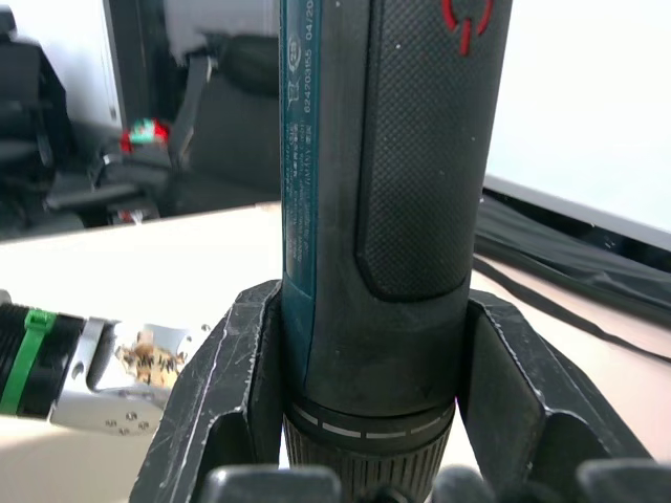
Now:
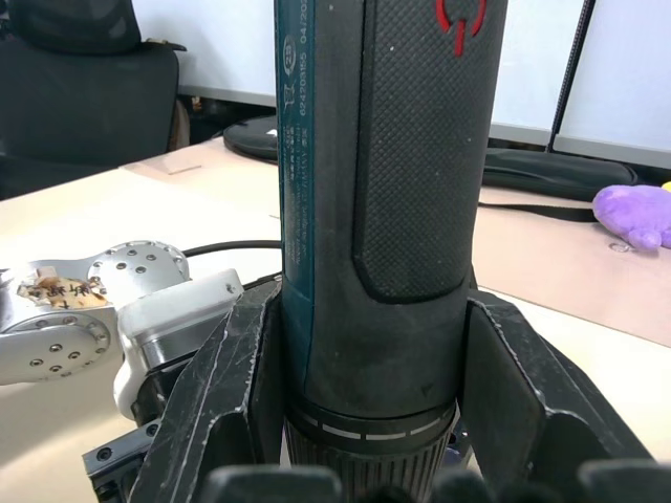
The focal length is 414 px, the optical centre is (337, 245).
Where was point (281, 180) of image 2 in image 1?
on the gripper
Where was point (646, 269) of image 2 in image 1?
out of view
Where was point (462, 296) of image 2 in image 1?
on the gripper
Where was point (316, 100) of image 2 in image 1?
on the gripper
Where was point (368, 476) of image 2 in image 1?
on the gripper
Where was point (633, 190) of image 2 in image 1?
out of view
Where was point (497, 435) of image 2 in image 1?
on the gripper
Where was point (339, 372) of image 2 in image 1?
on the gripper
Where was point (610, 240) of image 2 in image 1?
out of view
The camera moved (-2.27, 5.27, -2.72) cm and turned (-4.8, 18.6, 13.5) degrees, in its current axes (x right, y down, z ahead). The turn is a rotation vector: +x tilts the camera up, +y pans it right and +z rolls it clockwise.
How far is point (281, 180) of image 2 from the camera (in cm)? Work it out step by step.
Match in image 1: it moves with the camera, so can't triangulate
Depth by eye: about 7.2 cm
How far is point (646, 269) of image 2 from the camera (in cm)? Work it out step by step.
Match in image 1: out of view, so can't triangulate
Depth by eye: about 39.3 cm
